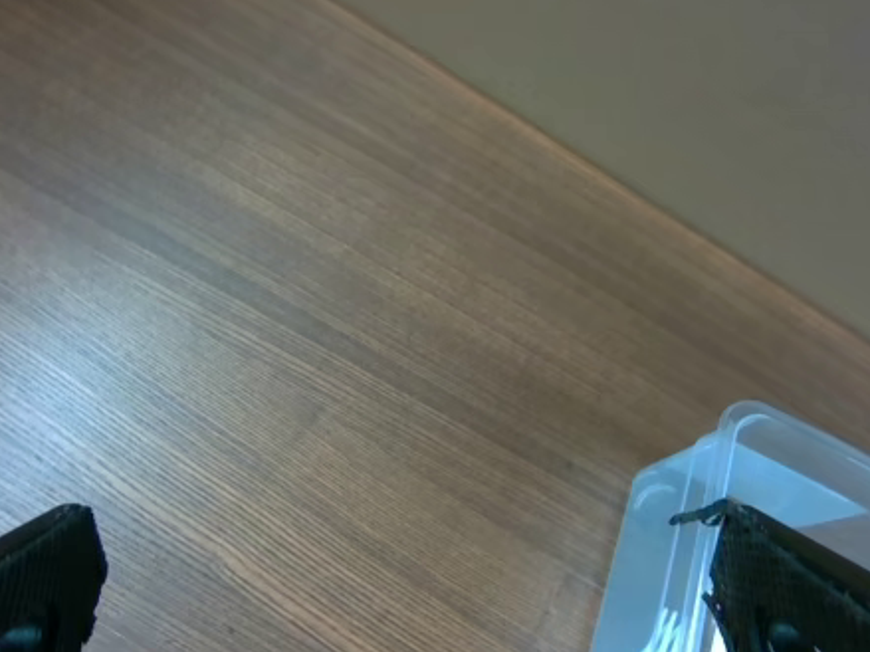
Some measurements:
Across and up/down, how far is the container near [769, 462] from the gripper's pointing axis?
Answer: right 192 mm, then down 152 mm
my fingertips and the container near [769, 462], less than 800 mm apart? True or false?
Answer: true
